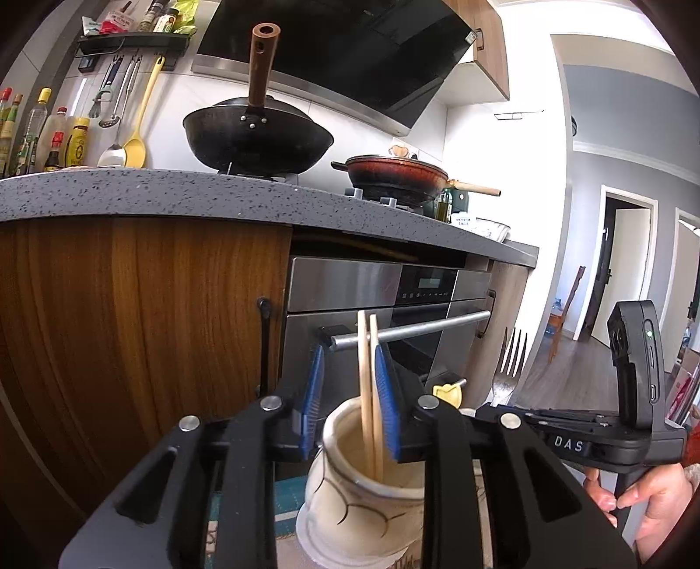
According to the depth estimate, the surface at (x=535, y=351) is 41 inches from the camera.
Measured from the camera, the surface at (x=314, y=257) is 14 inches away.
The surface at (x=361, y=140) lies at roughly 38 inches from the camera.
